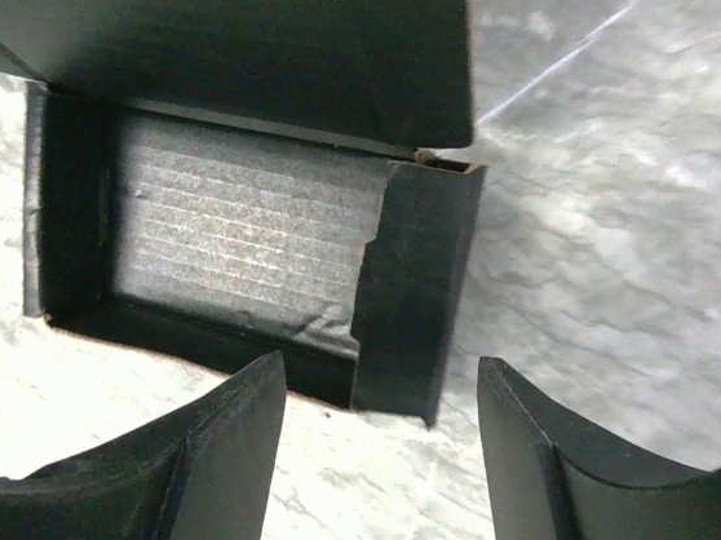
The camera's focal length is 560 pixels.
How far away is the paper box at (234, 251) from the hand's fingertips (centimeters)?
=> 8.4 cm
